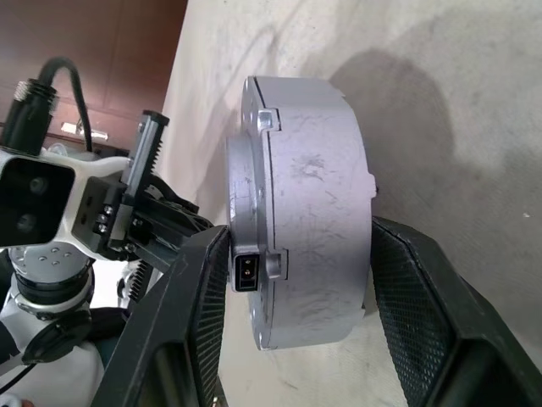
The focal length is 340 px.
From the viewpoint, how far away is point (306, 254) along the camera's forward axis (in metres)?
0.084

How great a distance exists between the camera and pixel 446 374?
0.203ft

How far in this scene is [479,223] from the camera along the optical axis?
0.083 meters

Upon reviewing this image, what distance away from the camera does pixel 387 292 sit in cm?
8.6

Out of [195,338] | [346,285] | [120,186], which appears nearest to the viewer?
[195,338]

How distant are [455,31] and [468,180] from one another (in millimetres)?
44

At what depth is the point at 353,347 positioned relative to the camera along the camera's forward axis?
0.118 meters

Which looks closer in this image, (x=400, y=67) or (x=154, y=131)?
(x=400, y=67)

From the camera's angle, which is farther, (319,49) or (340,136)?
(319,49)

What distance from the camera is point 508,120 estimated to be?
0.264 feet

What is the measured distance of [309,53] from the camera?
17.1 cm

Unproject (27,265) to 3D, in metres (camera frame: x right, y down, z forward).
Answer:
(-0.180, 0.047, 0.249)

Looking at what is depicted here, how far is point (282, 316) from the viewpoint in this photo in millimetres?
90

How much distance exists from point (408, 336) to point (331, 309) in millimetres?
21

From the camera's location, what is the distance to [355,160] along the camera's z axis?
3.41 inches

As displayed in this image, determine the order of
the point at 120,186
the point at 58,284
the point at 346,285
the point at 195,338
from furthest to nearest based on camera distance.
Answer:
the point at 58,284 > the point at 120,186 > the point at 346,285 > the point at 195,338

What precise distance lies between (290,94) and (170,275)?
6.0cm

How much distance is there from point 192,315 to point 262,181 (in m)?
0.039

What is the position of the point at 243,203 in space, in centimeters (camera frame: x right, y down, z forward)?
(-0.7, 0.0, 9.8)

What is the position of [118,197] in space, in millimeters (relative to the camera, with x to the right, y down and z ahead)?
(-69, -3, 155)

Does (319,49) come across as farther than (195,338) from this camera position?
Yes

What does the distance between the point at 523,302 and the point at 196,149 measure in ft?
1.104
